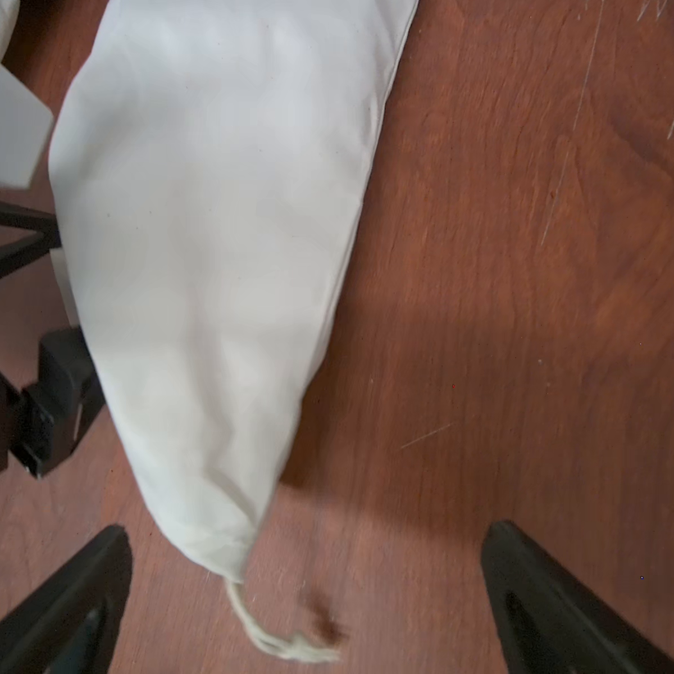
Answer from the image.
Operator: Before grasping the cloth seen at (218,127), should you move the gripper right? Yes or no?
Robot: no
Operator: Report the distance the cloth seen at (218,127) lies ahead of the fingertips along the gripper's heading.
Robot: approx. 13.6 cm
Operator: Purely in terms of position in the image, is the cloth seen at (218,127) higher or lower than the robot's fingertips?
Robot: higher
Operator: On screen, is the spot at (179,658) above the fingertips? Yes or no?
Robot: no
